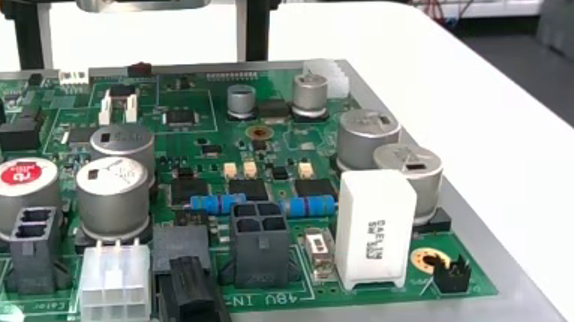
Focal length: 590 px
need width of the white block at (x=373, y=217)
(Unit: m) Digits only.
0.017

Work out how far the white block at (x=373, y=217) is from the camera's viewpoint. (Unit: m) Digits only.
0.131

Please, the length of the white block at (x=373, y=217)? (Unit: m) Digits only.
0.026

